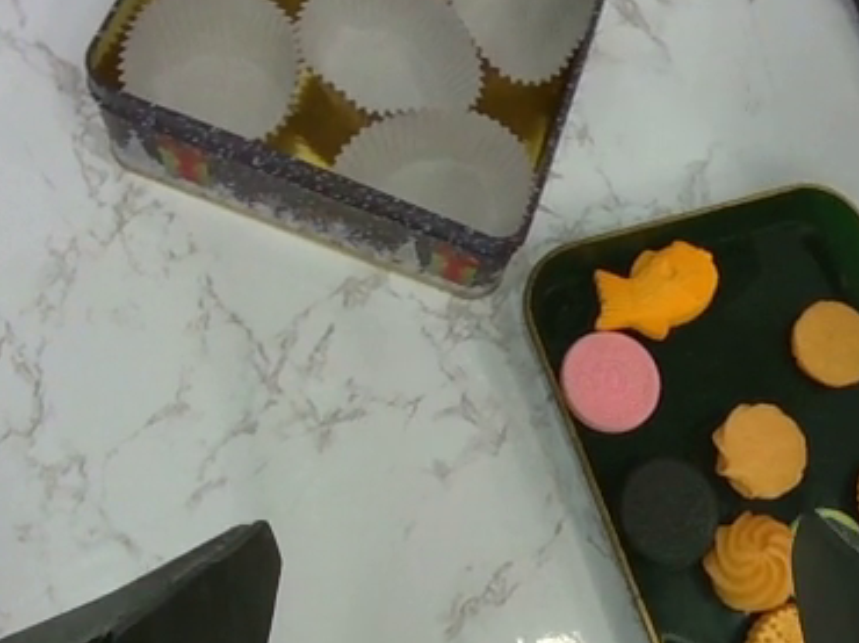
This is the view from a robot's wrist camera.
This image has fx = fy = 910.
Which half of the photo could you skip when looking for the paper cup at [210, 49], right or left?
Right
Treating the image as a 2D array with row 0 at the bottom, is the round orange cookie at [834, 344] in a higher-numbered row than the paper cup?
No
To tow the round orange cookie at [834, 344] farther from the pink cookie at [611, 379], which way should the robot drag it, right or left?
Right
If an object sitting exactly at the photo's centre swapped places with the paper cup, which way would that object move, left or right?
Left
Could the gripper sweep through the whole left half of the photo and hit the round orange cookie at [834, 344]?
No
